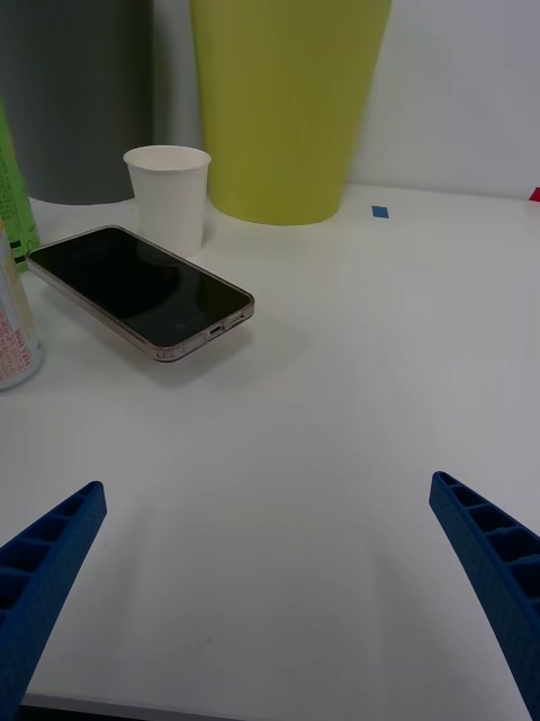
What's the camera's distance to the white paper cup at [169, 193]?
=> 35.9 cm
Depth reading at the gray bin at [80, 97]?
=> 42.4 cm
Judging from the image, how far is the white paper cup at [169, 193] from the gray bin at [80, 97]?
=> 17.0 cm
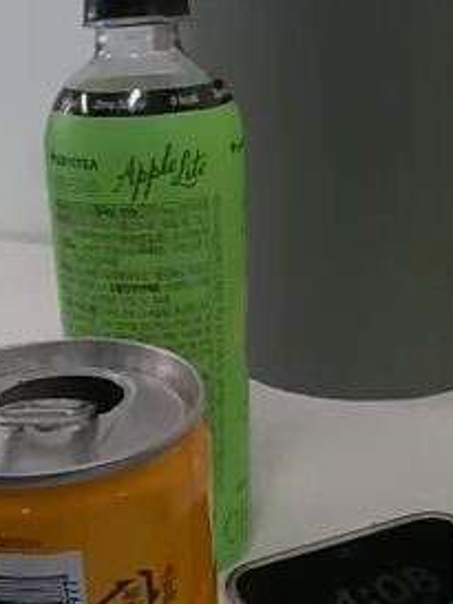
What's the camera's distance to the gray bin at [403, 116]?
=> 38.4 cm
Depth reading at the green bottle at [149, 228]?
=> 25.6 cm
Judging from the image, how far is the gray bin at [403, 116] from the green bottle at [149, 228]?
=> 16.9 cm
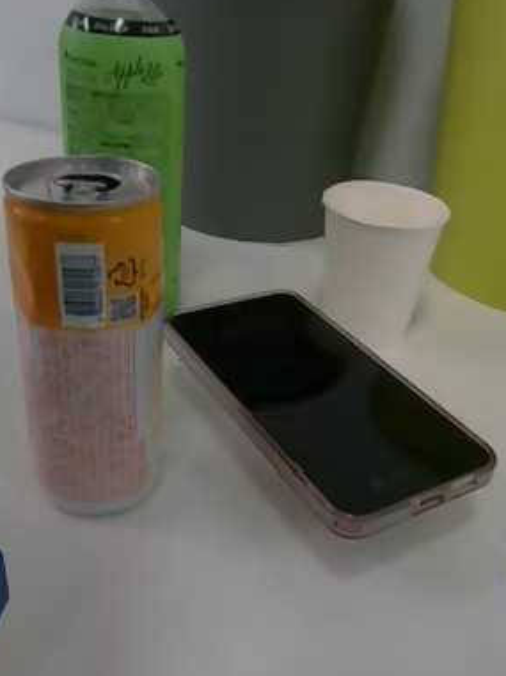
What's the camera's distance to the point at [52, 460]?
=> 26.6 cm
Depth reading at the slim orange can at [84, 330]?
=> 23.4 cm
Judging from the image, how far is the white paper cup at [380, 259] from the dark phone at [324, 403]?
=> 11.5 cm
